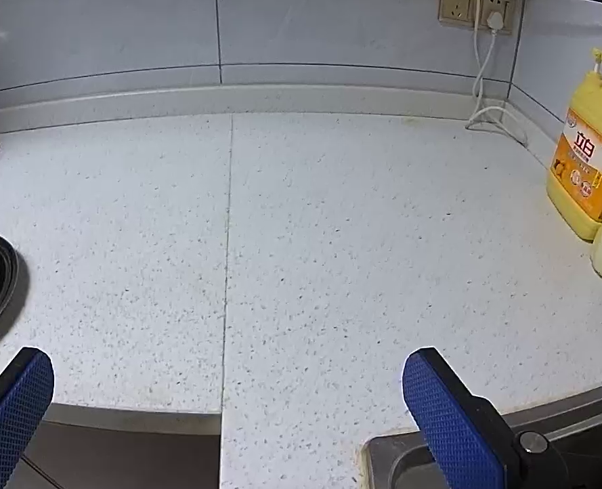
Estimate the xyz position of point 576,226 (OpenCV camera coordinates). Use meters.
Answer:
(0.394, -0.021, 0.491)

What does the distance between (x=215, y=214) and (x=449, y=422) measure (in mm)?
410

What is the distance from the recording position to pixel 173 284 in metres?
0.378

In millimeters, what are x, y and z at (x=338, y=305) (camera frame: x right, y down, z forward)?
(35, 55, 377)

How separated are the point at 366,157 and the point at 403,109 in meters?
0.202

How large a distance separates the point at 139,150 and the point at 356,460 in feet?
1.693

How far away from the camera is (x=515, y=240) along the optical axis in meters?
0.475

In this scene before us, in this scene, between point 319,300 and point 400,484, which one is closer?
point 400,484

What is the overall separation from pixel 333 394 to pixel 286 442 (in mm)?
54

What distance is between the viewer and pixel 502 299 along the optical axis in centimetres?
39.7

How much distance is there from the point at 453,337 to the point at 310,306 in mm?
136

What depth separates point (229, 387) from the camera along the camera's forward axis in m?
0.301

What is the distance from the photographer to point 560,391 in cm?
31.2

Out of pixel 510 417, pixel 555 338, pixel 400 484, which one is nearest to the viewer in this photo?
pixel 400 484

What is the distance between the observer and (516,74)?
2.304 feet

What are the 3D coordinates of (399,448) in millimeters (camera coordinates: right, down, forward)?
(76, 144, 266)

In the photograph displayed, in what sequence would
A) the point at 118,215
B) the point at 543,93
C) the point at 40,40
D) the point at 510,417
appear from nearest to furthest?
1. the point at 510,417
2. the point at 118,215
3. the point at 40,40
4. the point at 543,93

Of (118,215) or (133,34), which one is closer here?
(118,215)

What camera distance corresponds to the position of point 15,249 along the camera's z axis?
391mm

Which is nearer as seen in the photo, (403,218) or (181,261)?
(181,261)

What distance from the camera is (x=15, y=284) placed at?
32.7cm

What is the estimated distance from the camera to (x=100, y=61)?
1.975 ft

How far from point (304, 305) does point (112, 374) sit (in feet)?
0.584
